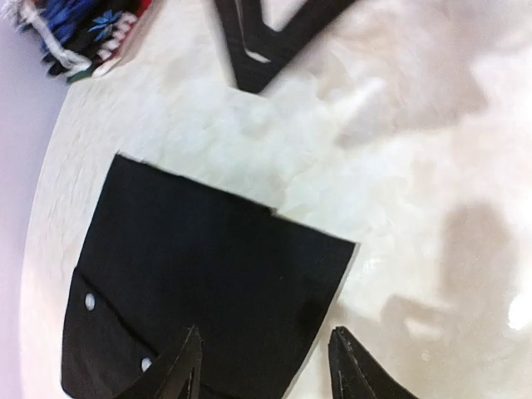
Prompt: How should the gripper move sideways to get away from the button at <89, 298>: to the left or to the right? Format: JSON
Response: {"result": "right"}

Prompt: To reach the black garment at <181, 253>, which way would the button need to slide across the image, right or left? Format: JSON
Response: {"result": "right"}

